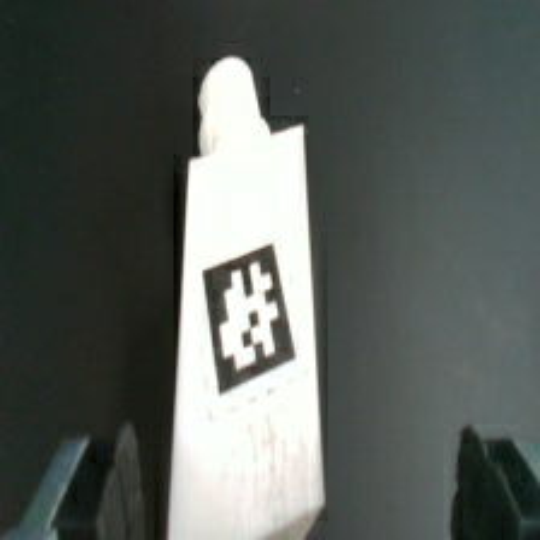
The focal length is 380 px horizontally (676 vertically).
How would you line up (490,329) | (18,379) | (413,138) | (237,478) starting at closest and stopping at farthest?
(237,478) → (18,379) → (490,329) → (413,138)

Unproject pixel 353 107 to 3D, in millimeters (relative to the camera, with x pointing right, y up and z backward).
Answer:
(35, 39, -167)

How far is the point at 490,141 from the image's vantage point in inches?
6.66

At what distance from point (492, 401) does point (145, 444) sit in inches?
4.70

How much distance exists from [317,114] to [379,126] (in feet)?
0.090

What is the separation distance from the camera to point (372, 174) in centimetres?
15.8

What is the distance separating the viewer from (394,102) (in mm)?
170

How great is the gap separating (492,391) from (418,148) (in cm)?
6.2

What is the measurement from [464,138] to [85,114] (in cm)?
16.0

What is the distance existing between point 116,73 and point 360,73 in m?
0.106

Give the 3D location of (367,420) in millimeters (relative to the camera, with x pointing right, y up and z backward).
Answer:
(32, -30, -130)

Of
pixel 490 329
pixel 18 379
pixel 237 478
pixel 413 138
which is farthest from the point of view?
pixel 413 138

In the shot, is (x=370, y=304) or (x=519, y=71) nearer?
(x=370, y=304)

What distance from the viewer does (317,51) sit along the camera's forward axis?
0.570 feet

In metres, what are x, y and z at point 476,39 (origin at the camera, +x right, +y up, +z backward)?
(0.099, 0.062, -0.186)

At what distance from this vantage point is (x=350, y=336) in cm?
13.8

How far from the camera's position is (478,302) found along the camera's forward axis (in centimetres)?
14.6

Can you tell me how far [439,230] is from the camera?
0.154 m

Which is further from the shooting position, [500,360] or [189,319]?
[500,360]

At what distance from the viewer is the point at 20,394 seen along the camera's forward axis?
0.397ft

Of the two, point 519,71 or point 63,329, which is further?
point 519,71

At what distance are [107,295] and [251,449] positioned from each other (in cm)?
7.2

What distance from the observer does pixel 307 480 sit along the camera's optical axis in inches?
3.42
